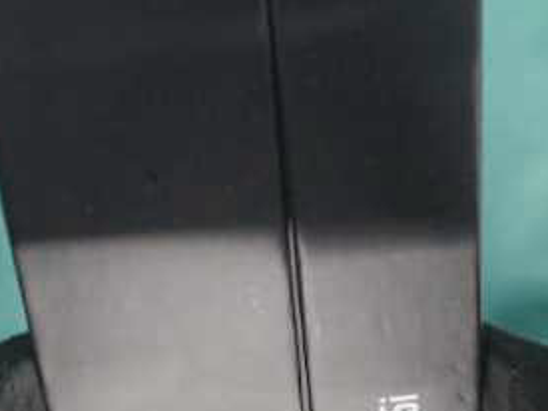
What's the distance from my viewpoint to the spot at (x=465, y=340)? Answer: 144 mm
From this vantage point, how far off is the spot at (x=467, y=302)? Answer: 142 mm
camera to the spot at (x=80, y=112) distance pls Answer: 129 mm
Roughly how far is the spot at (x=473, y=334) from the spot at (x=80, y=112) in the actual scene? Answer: 51 mm
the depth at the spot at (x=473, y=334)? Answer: 144 mm
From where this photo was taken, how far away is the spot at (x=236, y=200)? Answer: 135 mm
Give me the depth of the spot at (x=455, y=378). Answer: 147 mm
